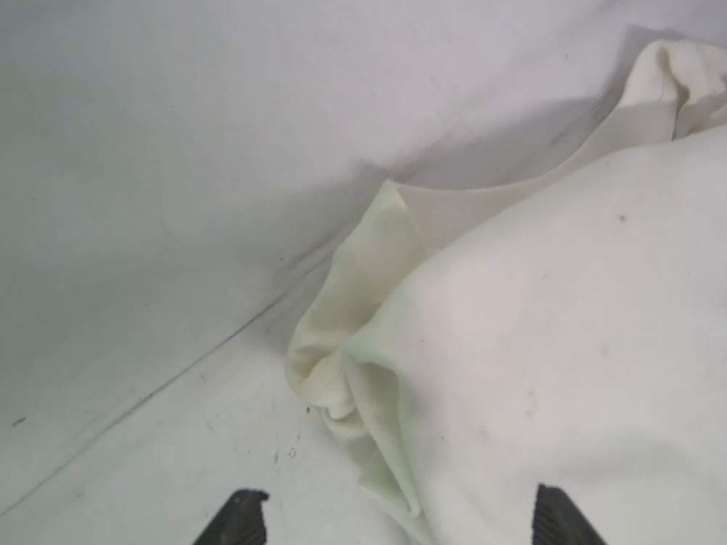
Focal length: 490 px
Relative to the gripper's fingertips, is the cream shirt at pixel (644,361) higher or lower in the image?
The cream shirt at pixel (644,361) is higher in the image.
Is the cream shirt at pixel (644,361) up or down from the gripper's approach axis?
You'd move down.
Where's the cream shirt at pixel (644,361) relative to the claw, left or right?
Right.
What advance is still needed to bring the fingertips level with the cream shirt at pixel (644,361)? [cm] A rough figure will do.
8 centimetres from the fingertips.
